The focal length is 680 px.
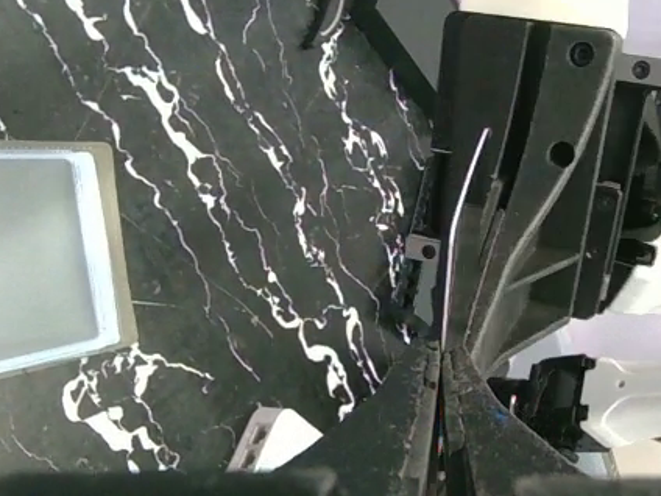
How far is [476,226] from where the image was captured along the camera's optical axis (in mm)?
198

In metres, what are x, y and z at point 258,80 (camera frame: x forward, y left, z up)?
(0.463, 0.045, 0.110)

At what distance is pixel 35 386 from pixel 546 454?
303 millimetres

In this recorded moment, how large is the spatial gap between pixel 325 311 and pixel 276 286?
5.3 cm

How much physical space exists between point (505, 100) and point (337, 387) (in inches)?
13.32

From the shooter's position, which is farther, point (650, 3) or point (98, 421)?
point (650, 3)

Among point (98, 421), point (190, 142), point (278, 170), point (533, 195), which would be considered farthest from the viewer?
point (278, 170)

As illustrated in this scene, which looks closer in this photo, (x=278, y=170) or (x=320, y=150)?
(x=278, y=170)

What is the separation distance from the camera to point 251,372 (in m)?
0.441

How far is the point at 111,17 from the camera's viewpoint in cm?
38.0

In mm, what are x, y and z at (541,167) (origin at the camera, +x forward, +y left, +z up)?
(201, -65, 25)

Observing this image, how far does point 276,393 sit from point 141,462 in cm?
10.6

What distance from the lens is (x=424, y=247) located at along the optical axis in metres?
0.266

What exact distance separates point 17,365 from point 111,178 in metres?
0.103

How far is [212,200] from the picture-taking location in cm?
42.6

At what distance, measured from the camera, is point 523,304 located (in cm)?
22.1

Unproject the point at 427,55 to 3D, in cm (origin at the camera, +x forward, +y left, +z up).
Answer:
(59.4, -8.7, 17.0)

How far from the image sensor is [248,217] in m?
0.449

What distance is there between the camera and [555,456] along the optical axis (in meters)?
0.079

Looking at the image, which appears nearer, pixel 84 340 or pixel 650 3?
pixel 84 340

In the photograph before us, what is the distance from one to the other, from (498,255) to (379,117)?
1.298ft

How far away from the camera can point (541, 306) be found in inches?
8.89

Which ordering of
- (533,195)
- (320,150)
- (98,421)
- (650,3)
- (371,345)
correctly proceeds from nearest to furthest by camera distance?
(533,195) → (98,421) → (320,150) → (371,345) → (650,3)
